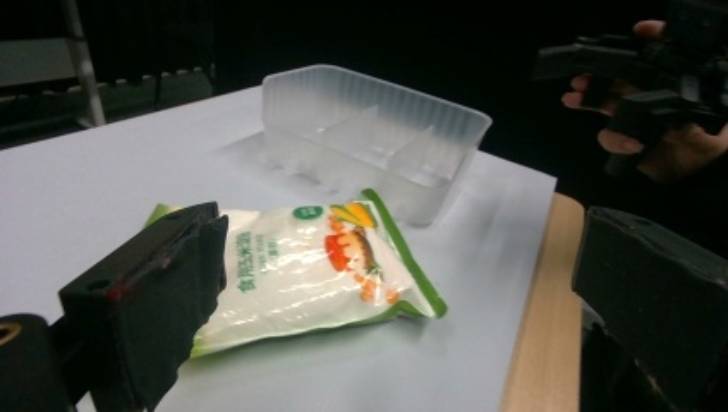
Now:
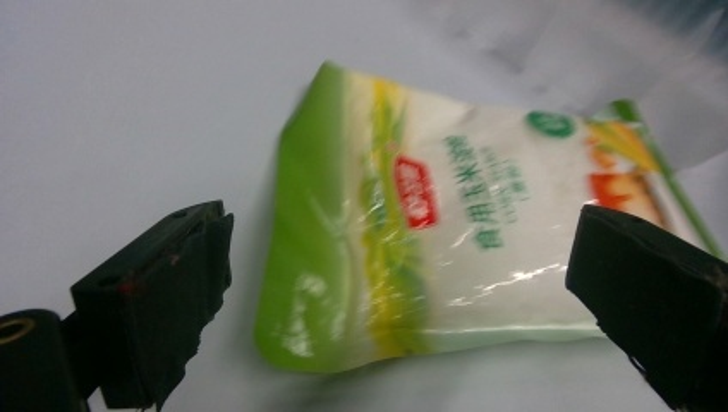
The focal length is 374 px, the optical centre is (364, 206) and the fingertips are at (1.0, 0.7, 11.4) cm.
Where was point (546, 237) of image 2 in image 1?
[287, 278]
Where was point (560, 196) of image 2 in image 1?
[302, 253]
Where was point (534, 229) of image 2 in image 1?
[279, 275]
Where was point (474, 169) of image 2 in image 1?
[247, 248]
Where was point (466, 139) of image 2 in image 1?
[248, 233]
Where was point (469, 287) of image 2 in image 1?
[230, 314]
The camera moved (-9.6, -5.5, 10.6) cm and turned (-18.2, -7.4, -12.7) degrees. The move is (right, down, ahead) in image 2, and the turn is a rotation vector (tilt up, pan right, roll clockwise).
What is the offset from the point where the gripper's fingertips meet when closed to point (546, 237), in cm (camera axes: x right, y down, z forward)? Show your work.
Same point in image 1: (287, 278)
Lens distortion: small
Corrected for the turn = (287, 278) rotated by (18.2, 7.4, 12.7) degrees = (336, 146)
Parallax in x = 336 - 546 = -210 px
Pixels from centre = 336 - 364 = -28 px
Depth = (focal length * move right - pixels from centre * move ahead) / parallax = (374 * (-9.6) - (-28) * 10.6) / (-210) = (-3590.4 - (-296.8)) / (-210) = -3293.6 / (-210) = 15.7 cm
Right of the camera = (x - centre x) * depth / focal length = (546 - 364) * 15.7 / 374 = 7.6 cm
Down from the camera = (y - centre y) * depth / focal length = (237 - 206) * 15.7 / 374 = 1.3 cm
Offset = (right, down, depth) - fingertips = (7.6, 1.3, 15.7) - (1.0, 0.7, 11.4) = (6.6, 0.6, 4.3) cm
Would the fingertips close on that exact spot? no
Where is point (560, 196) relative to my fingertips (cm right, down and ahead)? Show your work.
Same point in image 1: (302, 253)
Lens distortion: small
Corrected for the turn = (302, 253) rotated by (18.2, 7.4, 12.7) degrees = (355, 124)
Parallax in x = 355 - 560 = -205 px
Pixels from centre = 355 - 364 = -9 px
Depth = (focal length * move right - pixels from centre * move ahead) / parallax = (374 * (-9.6) - (-9) * 10.6) / (-205) = (-3590.4 - (-95.4)) / (-205) = -3495 / (-205) = 17.0 cm
Right of the camera = (x - centre x) * depth / focal length = (560 - 364) * 17.0 / 374 = 8.9 cm
Down from the camera = (y - centre y) * depth / focal length = (196 - 206) * 17.0 / 374 = -0.5 cm
Offset = (right, down, depth) - fingertips = (8.9, -0.5, 17.0) - (1.0, 0.7, 11.4) = (7.9, -1.2, 5.6) cm
Would the fingertips close on that exact spot? no
